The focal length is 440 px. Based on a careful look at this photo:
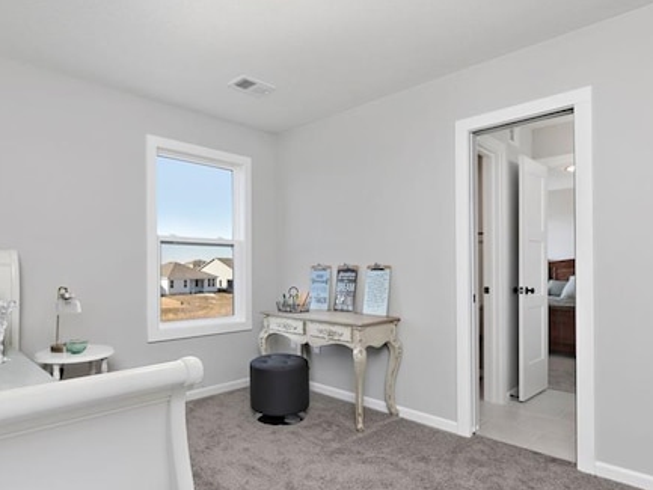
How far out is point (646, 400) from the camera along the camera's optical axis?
2.35 m

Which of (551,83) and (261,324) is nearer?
(551,83)

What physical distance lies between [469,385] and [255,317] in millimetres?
1958

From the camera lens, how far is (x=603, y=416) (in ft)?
8.05

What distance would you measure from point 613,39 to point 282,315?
266cm

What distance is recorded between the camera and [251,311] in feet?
13.2

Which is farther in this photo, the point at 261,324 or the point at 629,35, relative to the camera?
the point at 261,324

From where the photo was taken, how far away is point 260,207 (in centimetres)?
418

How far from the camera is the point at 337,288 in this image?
12.2 feet

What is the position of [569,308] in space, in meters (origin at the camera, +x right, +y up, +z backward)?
(2.81, -0.76, -5.41)

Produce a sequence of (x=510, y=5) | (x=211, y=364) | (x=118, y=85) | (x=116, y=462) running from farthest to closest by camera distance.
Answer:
(x=211, y=364) > (x=118, y=85) > (x=510, y=5) > (x=116, y=462)

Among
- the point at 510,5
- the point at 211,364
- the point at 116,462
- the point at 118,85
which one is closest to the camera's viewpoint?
the point at 116,462

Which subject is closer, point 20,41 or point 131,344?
point 20,41

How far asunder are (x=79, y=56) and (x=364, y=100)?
202 cm

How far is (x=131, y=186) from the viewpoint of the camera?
3254 mm

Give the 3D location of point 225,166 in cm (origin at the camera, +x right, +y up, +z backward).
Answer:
(-93, 71, -400)

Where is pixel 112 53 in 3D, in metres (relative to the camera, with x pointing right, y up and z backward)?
(-1.32, 1.16, -2.66)

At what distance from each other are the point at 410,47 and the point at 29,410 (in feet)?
8.79

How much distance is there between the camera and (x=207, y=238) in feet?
12.6

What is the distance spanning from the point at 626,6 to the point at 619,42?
0.54 feet

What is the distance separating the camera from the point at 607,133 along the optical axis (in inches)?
99.3

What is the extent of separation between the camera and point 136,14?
2.26 m

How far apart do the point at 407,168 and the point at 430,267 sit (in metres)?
0.75
